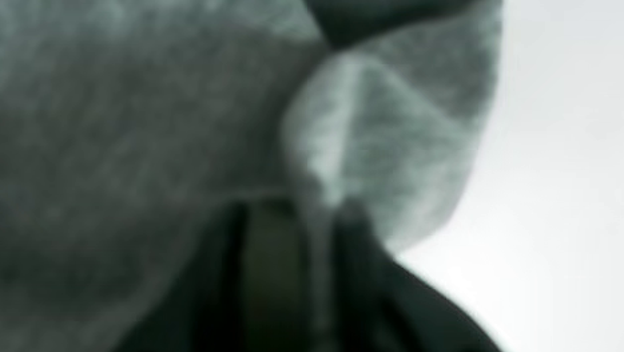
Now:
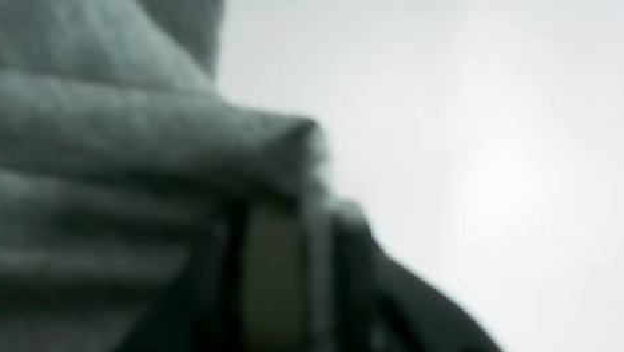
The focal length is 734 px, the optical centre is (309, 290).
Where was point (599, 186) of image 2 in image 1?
out of view
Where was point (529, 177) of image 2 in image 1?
out of view
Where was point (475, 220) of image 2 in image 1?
out of view
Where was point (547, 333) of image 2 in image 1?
out of view
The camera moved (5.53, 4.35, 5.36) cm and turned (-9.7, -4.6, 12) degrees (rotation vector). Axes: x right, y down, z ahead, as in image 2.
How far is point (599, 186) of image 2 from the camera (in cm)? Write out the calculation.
Match in image 1: out of view, so can't triangulate
Estimated depth ≈ 19.1 cm
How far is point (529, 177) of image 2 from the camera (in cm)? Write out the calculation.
Match in image 1: out of view, so can't triangulate
Estimated depth ≈ 18.5 cm
